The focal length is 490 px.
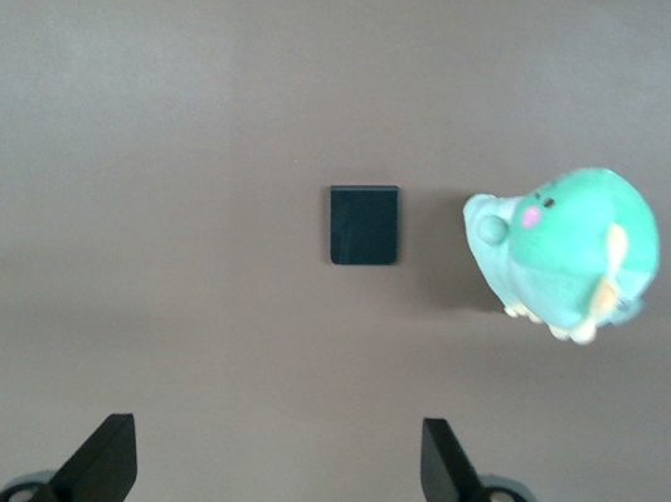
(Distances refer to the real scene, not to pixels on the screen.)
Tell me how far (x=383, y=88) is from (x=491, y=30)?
11.9 cm

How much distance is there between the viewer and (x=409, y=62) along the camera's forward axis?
0.496m

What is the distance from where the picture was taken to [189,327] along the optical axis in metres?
0.558

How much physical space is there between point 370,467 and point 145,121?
476mm

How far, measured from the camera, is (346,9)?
487mm

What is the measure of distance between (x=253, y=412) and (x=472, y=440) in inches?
10.26

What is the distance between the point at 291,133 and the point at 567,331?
1.051 feet

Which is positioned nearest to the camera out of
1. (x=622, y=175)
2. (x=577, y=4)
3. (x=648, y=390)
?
(x=577, y=4)

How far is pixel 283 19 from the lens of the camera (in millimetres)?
490

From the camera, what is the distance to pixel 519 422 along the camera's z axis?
1.870 ft

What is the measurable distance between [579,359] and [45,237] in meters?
0.619

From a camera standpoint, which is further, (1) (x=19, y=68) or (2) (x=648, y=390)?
(2) (x=648, y=390)

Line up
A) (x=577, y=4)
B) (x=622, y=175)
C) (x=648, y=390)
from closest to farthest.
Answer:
(x=577, y=4)
(x=622, y=175)
(x=648, y=390)

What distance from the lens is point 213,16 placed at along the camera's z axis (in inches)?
19.31

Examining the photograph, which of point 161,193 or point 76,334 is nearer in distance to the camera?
point 161,193

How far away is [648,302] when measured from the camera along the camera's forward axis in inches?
21.25

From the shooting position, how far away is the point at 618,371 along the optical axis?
55.5 cm

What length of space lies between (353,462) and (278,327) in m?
0.191

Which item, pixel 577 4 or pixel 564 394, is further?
pixel 564 394

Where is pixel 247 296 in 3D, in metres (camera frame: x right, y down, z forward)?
(-0.100, 0.051, 0.549)

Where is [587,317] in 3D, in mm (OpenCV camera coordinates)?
(185, 49, 365)

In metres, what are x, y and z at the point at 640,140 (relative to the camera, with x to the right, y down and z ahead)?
(0.311, -0.113, 0.507)

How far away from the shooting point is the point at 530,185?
1.700ft
